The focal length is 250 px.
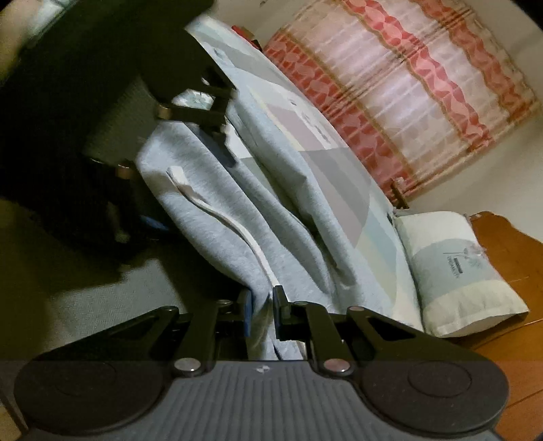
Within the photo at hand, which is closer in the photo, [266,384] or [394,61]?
[266,384]

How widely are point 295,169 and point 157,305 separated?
23.1 cm

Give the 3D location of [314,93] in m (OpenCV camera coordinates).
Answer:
(0.504, -1.358, 2.144)

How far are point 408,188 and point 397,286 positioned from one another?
198.1 cm

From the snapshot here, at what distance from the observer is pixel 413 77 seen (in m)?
1.705

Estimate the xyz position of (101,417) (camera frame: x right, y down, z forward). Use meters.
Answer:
(-0.032, 0.037, 0.033)

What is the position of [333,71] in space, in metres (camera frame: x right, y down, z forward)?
(0.675, -1.544, 1.990)

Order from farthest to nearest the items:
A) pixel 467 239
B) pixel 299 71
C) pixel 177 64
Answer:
1. pixel 299 71
2. pixel 467 239
3. pixel 177 64

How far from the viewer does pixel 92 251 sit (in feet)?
0.404

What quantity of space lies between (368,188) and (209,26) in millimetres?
876

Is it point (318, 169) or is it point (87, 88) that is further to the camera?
point (318, 169)

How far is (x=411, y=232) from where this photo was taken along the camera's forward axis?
85.2cm

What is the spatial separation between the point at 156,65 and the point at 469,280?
0.821 metres

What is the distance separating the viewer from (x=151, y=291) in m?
0.140

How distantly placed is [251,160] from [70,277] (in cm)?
25.7

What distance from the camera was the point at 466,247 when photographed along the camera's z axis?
64.9 cm

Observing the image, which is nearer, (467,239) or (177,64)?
(177,64)

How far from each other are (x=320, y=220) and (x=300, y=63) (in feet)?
8.077

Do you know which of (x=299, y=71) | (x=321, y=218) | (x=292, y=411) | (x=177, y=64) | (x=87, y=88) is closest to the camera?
(x=292, y=411)

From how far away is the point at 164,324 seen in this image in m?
0.077

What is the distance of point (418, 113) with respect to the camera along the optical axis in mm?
1824

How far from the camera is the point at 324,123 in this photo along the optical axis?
104.5 centimetres

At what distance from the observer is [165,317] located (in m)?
0.082
